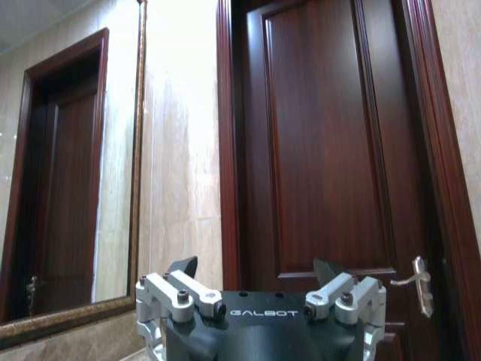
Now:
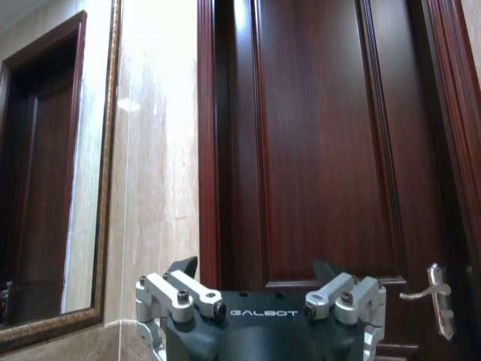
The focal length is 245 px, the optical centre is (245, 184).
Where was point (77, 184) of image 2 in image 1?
[103, 187]
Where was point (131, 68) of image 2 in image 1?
[154, 83]
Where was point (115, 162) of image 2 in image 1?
[142, 168]
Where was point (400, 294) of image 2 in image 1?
[391, 281]
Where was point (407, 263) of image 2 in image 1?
[397, 256]
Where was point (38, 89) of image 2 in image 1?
[58, 97]
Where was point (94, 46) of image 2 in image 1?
[117, 61]
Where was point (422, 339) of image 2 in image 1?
[408, 318]
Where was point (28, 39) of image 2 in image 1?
[50, 50]
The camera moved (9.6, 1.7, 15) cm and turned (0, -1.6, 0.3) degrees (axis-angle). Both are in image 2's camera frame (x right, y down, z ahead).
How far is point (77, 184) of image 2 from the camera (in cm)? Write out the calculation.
Match in image 1: (103, 187)
Lens distortion: small
Corrected for the turn = (103, 187) rotated by (0, 1.6, -0.3) degrees = (112, 188)
Disparity in x = 112 - 77 = 35 px
Pixels from centre = 112 - 245 = -133 px
Depth = (focal length × move right - pixels from centre × move ahead) / disparity = (245 × 9.6 - (-133) × 15) / 35 = (2352 - (-1995)) / 35 = 4347 / 35 = 124.2 cm
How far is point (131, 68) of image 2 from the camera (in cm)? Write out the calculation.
Match in image 1: (154, 83)
Lens distortion: small, but non-square pixels can throw off triangulation
Depth ≈ 120.6 cm
